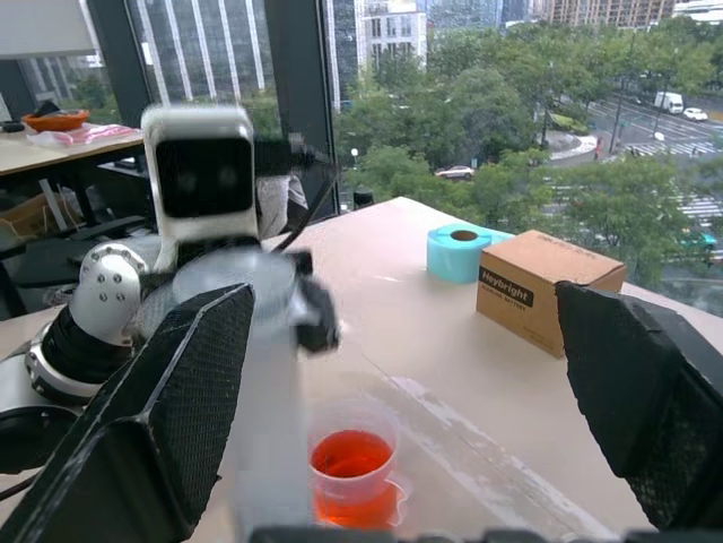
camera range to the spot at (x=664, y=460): 0.067 m
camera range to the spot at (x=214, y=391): 0.080 m
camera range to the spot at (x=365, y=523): 0.314 m
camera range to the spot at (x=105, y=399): 0.063 m
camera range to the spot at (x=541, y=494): 0.348 m
